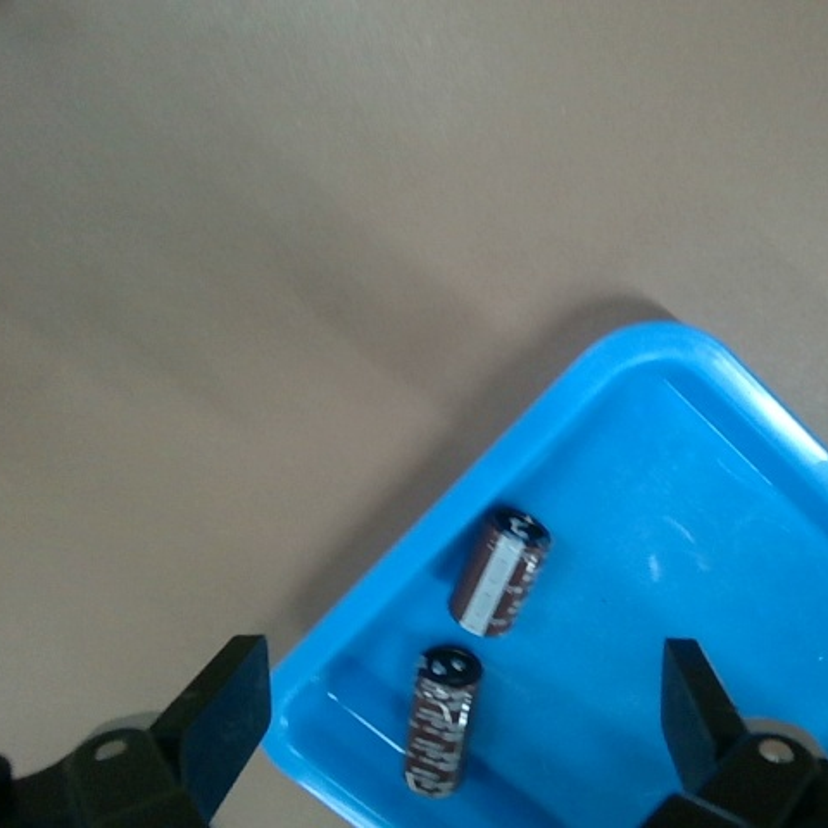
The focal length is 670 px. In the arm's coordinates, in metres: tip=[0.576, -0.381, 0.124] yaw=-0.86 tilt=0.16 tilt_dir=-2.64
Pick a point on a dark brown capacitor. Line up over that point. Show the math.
Dark brown capacitor: pixel (511, 551)
Where the gripper would land: (490, 511)
Error right in the image ≈ 0.009 m
Error up in the image ≈ -0.011 m
Image right, in the arm's axes = (cos(yaw), sin(yaw)) = (cos(-0.86), sin(-0.86)) = (0.652, -0.758)
Image up, in the arm's axes = (-sin(yaw), cos(yaw)) = (0.758, 0.652)
Move = error right * image right + error up * image up = 0.009 * (0.652, -0.758) + (-0.011) * (0.758, 0.652) = (-0.002, -0.014) m
New position = tip + move = (0.576, -0.381) + (-0.002, -0.014) = (0.574, -0.395) m
Distance to move = sqrt((-0.002)^2 + (-0.014)^2) = 0.014 m
Lined up before the move (within 0.02 m)? 0.014 < 0.02, so yes
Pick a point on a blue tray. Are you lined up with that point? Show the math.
Blue tray: pixel (706, 525)
Where the gripper would land: (490, 511)
Error right in the image ≈ 0.091 m
Error up in the image ≈ -0.014 m
Image right, in the arm's axes = (cos(yaw), sin(yaw)) = (cos(-0.86), sin(-0.86)) = (0.652, -0.758)
Image up, in the arm's axes = (-sin(yaw), cos(yaw)) = (0.758, 0.652)
Move = error right * image right + error up * image up = 0.091 * (0.652, -0.758) + (-0.014) * (0.758, 0.652) = (0.049, -0.078) m
New position = tip + move = (0.576, -0.381) + (0.049, -0.078) = (0.625, -0.459) m
Distance to move = sqrt(0.049^2 + (-0.078)^2) = 0.092 m
Lined up (within 0.02 m)? 0.092 >= 0.02, so no
